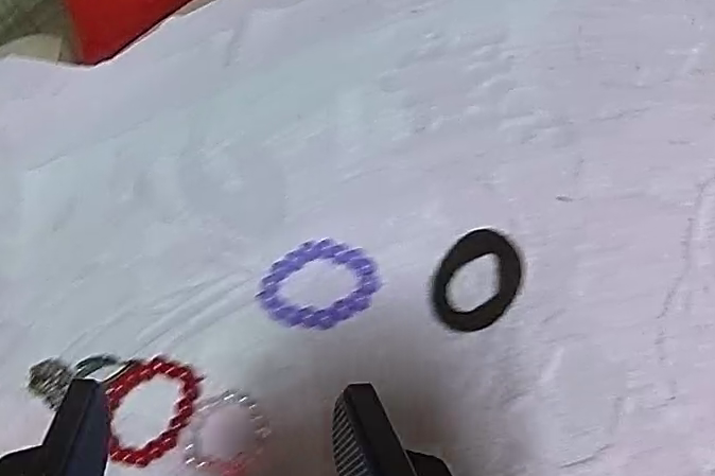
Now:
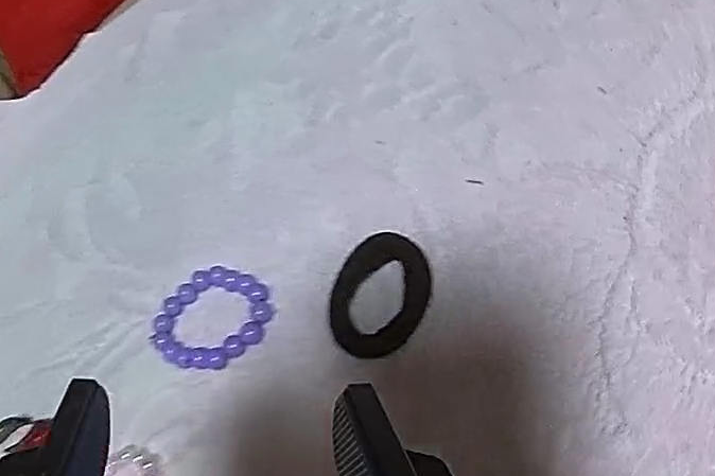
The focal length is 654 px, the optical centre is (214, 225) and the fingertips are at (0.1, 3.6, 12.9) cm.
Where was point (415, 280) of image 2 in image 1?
[508, 271]
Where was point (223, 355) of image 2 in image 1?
[331, 316]
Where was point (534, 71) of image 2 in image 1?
[617, 118]
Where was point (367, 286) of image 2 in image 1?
[465, 272]
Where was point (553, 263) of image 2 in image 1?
[625, 270]
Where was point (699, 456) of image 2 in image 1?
out of view
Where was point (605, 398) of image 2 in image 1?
[661, 376]
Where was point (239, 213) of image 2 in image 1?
[345, 197]
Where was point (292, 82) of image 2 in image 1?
[398, 92]
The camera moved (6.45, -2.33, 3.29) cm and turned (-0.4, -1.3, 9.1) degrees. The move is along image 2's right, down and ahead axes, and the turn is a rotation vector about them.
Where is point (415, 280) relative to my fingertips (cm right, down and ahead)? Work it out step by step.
In image 1: (508, 271)
Lens distortion: too large to triangulate
Depth by eye ≈ 23.4 cm
Right of the camera ≈ 7.5 cm
Down from the camera ≈ 2.0 cm
From the fingertips = (right, down, depth) - fingertips = (7.5, 2.0, 23.4) - (0.1, 3.6, 12.9) = (7.4, -1.6, 10.5) cm
Between the fingers? no
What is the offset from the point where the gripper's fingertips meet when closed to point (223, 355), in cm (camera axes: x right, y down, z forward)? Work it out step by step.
In image 1: (331, 316)
Lens distortion: small
With the camera's turn undone = (331, 316) rotated by (0.4, 1.3, -9.1) degrees = (359, 291)
Shift in x = 359 - 223 = 136 px
Pixels from centre = 359 - 214 = 145 px
Depth = (focal length · move right - pixels from centre · move ahead) / shift = (654 · 6.45 - 145 · 3.29) / 136 = (4218.3 - 477.05) / 136 = 3741.25 / 136 = 27.5 cm
Right of the camera = (x - centre x) · depth / focal length = (223 - 214) · 27.5 / 654 = 0.4 cm
Down from the camera = (y - centre y) · depth / focal length = (355 - 225) · 27.5 / 654 = 5.5 cm
From the fingertips = (right, down, depth) - fingertips = (0.4, 5.5, 27.5) - (0.1, 3.6, 12.9) = (0.3, 1.9, 14.6) cm
Between the fingers? no
